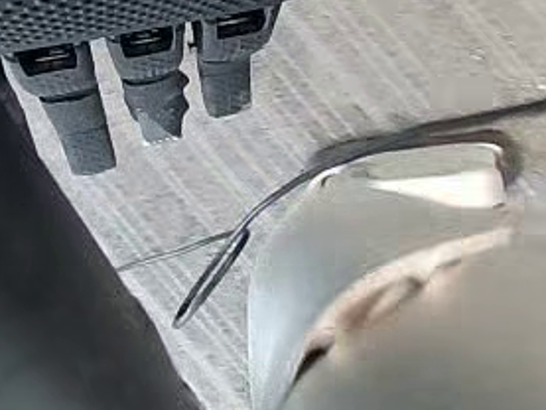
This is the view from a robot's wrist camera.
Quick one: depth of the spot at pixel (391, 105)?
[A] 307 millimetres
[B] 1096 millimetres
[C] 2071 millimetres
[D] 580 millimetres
D
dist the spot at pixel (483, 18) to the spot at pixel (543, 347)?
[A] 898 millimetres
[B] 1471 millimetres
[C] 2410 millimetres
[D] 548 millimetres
D
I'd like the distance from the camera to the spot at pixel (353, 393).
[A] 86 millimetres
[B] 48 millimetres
A
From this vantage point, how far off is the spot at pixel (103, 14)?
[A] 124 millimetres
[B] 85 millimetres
B
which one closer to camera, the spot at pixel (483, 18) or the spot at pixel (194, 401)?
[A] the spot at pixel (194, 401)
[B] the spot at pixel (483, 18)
A
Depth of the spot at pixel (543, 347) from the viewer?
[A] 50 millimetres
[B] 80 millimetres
B
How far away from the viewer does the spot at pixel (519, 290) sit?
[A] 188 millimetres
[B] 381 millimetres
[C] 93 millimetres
C
